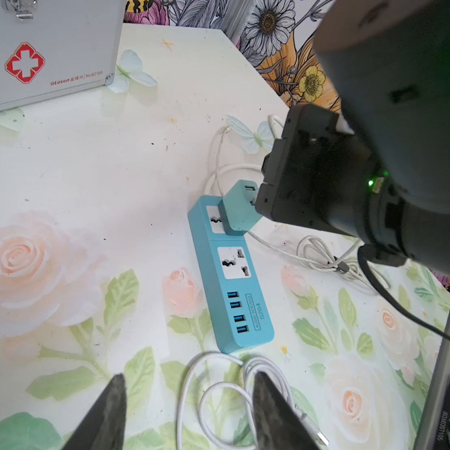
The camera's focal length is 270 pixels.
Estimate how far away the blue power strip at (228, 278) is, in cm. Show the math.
Physical span ≈ 16.0 cm
Opposite edges: (206, 195), (248, 347)
Apparent span = sqrt((248 - 206)^2 + (347 - 195)^2) = 158 px
Distance = focal length * physical span / apparent span = 270 * 16.0 / 158 = 27.3 cm
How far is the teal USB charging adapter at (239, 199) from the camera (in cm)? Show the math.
Physical span ≈ 5.2 cm
Opposite edges: (237, 181), (244, 232)
Apparent span = sqrt((244 - 237)^2 + (232 - 181)^2) = 51 px
Distance = focal length * physical span / apparent span = 270 * 5.2 / 51 = 27.5 cm
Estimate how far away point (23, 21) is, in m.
0.249
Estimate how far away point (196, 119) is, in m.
0.440
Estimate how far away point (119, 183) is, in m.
0.319
